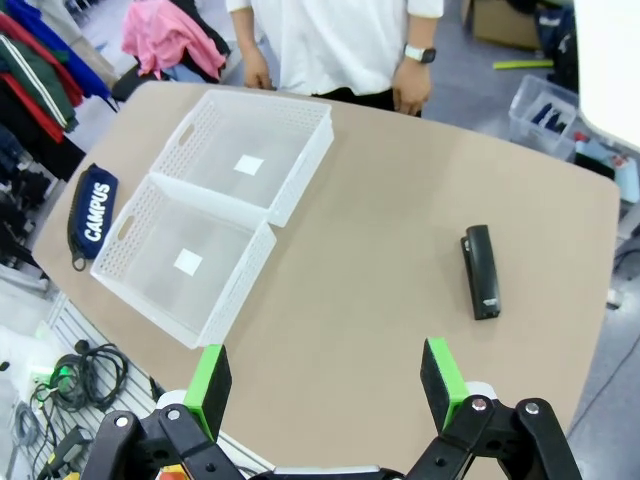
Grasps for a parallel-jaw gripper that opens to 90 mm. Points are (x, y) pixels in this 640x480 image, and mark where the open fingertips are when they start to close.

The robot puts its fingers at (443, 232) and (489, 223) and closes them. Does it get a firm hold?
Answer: No

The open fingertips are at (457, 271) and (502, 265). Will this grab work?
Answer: Yes

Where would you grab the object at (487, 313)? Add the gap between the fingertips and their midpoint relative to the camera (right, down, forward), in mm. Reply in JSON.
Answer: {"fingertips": [[462, 278], [500, 273]], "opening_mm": 53, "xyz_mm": [210, 37, 441]}

